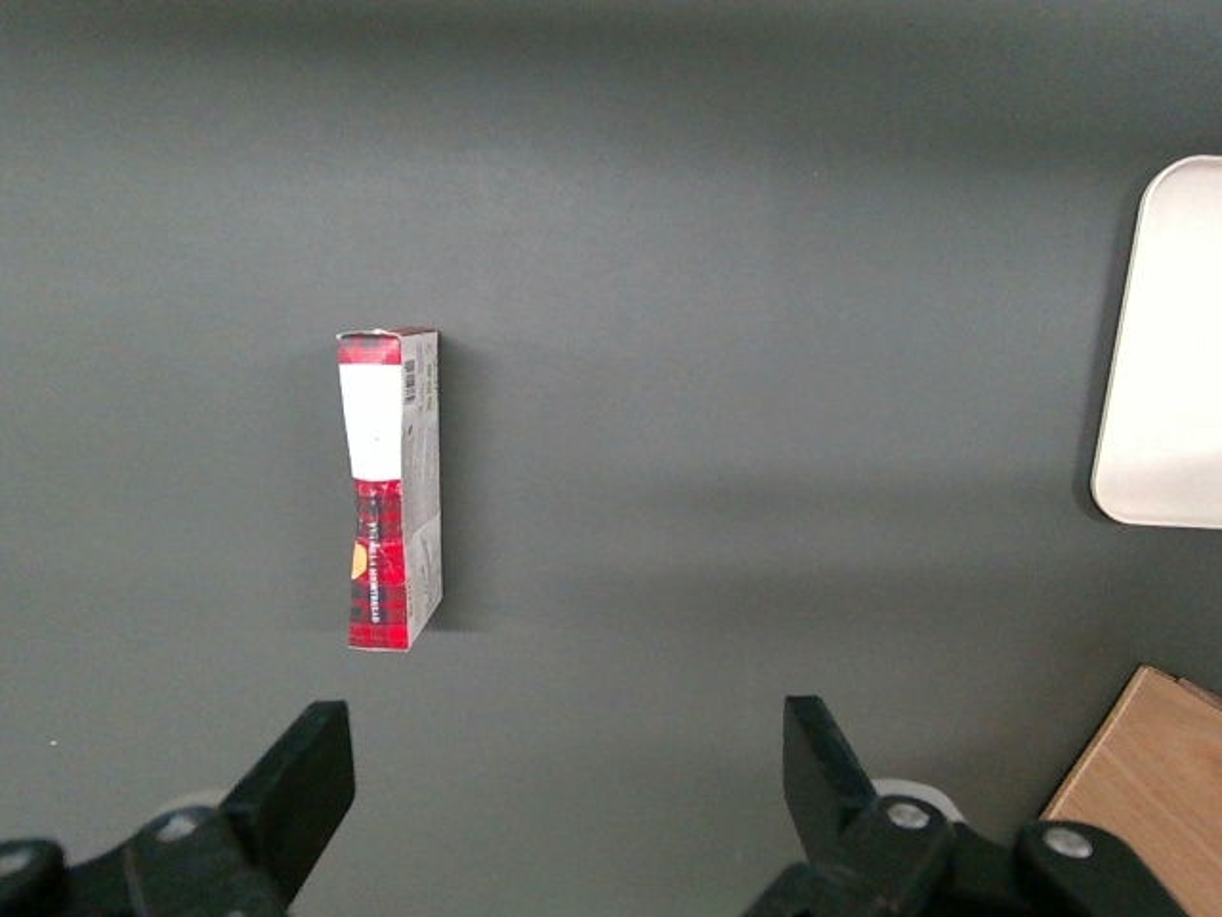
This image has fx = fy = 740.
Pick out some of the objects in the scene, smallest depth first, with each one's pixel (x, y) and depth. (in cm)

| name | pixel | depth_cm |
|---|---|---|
| red plaid box | [388, 379] | 44.0 |
| brown wooden box | [1150, 776] | 54.2 |
| white tray | [1159, 447] | 54.9 |

